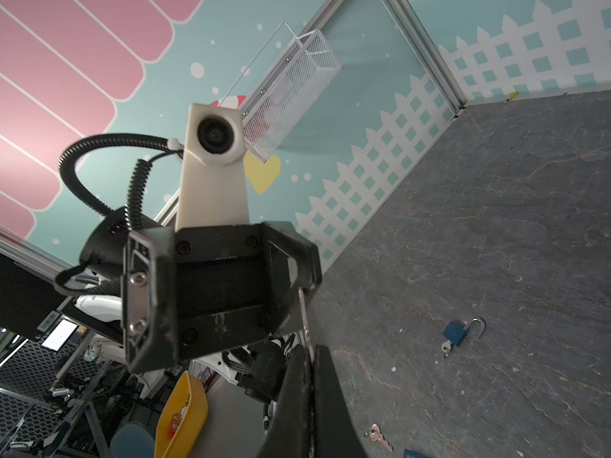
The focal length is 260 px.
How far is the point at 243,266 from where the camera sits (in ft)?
0.546

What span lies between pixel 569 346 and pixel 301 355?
357 mm

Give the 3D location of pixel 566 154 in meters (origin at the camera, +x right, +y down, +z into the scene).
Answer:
(0.417, -0.111, 0.392)

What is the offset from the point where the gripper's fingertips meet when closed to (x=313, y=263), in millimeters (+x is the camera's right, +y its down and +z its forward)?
(2, -35, 6)

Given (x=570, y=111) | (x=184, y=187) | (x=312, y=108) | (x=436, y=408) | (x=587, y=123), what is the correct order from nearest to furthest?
(x=184, y=187) → (x=436, y=408) → (x=587, y=123) → (x=570, y=111) → (x=312, y=108)

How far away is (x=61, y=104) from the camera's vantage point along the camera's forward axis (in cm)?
56.5

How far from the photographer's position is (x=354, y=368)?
18.81 inches

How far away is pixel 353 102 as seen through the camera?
68.5 cm

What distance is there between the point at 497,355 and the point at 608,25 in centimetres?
50.1

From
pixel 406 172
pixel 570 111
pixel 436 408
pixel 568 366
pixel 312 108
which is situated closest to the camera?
pixel 568 366

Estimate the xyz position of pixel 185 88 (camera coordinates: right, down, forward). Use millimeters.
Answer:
(-281, -310, 600)

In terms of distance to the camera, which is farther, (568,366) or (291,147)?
(291,147)

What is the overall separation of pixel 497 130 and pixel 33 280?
4.033 feet

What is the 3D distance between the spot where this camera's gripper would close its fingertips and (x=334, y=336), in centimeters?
50.0

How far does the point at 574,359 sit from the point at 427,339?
0.548 ft

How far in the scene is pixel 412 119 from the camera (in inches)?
28.85

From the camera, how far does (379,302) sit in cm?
52.1

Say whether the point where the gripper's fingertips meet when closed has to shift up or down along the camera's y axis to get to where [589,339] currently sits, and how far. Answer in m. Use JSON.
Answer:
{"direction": "down", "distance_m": 0.063}

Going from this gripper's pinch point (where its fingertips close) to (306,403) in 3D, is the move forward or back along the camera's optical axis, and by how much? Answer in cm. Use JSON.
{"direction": "back", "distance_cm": 2.7}

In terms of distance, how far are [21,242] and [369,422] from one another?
84.3cm

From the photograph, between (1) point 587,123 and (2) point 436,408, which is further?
(1) point 587,123

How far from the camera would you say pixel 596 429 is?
9.28 inches

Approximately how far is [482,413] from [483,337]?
0.275ft

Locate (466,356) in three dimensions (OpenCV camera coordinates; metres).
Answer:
(0.219, 0.162, 0.348)

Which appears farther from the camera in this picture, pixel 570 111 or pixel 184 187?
pixel 570 111

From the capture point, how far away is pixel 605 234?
303 mm

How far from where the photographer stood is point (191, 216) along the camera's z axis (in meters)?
0.162
